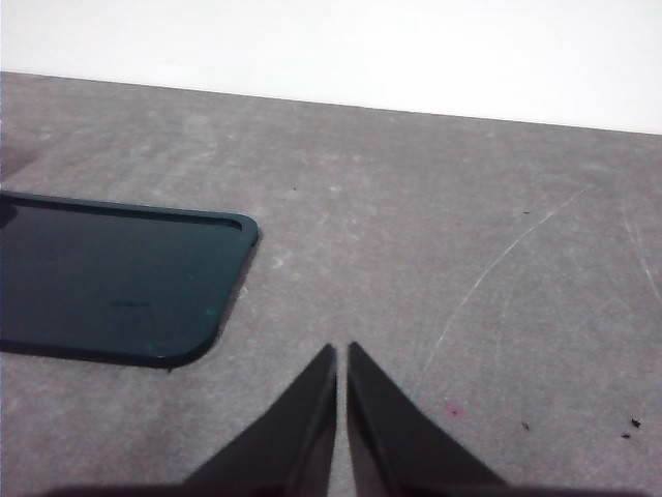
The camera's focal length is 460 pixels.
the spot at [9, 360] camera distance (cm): 26
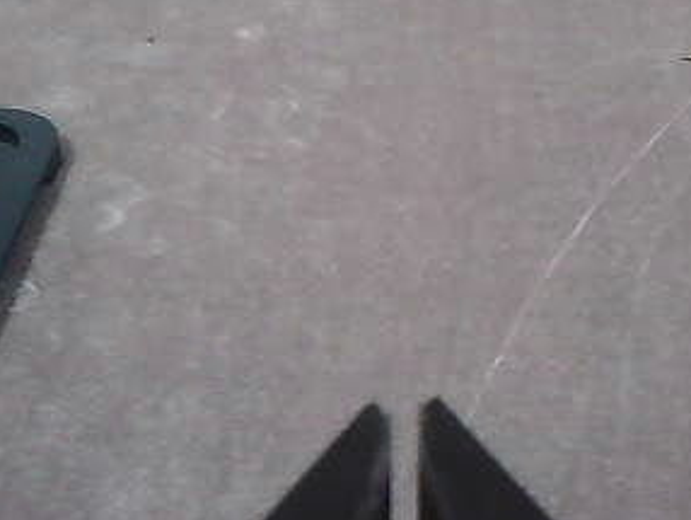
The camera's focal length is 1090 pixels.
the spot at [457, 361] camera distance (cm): 30
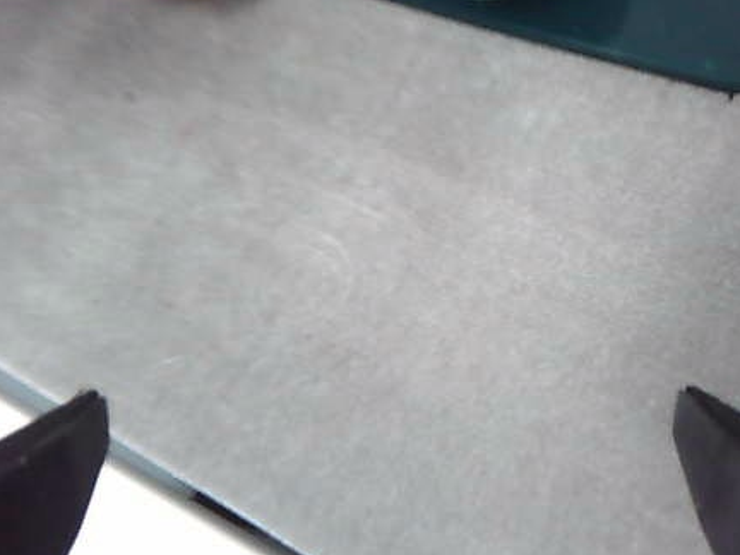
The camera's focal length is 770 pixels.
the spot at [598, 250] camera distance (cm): 33
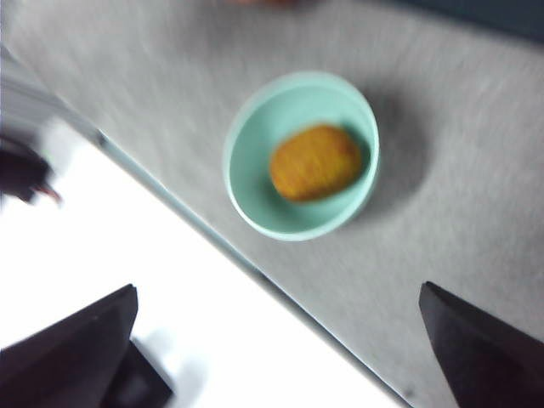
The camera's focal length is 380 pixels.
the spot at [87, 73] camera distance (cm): 50
